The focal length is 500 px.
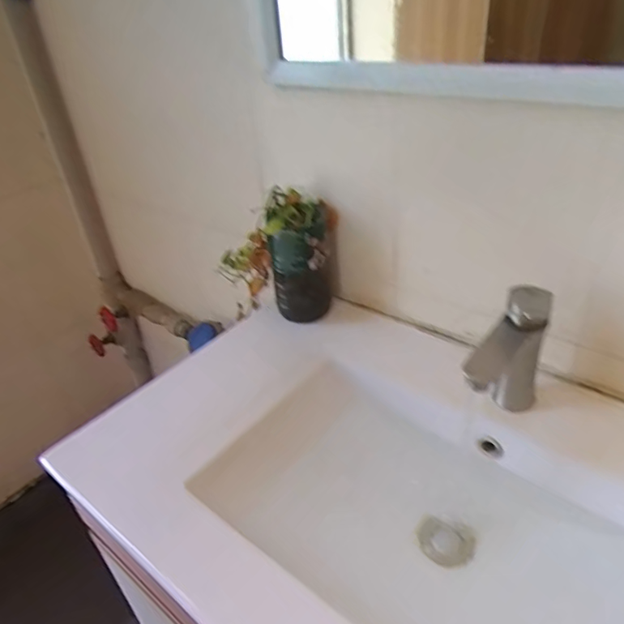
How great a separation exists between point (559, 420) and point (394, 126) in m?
0.398

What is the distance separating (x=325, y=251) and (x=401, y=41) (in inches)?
64.87

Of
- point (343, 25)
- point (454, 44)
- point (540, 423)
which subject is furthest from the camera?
point (343, 25)

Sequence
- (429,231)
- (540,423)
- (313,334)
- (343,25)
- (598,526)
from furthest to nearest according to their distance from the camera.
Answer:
(343,25), (313,334), (429,231), (540,423), (598,526)

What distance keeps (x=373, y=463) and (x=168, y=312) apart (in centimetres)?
67.3

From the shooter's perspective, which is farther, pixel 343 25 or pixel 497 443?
pixel 343 25

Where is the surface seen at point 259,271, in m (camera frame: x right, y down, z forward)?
(-0.088, -0.069, 0.844)

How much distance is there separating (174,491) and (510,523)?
0.374m

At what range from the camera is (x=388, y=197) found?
0.662 metres

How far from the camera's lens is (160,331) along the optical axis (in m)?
1.414

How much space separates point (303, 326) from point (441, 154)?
0.315 m

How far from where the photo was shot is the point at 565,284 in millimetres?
572

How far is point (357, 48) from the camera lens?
6.894ft

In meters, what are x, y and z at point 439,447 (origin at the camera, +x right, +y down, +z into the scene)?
(0.155, 0.165, 0.608)

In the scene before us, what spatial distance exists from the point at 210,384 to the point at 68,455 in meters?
0.184

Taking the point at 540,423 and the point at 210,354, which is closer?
the point at 540,423

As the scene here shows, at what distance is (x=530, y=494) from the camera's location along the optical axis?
1.849 feet

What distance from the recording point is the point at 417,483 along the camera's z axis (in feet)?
1.970

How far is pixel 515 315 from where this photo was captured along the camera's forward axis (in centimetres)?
54.1

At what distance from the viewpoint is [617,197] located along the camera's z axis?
489mm

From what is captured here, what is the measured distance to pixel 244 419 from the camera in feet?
2.016

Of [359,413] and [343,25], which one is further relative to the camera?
[343,25]

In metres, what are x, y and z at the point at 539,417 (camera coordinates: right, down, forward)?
(0.270, 0.126, 0.595)
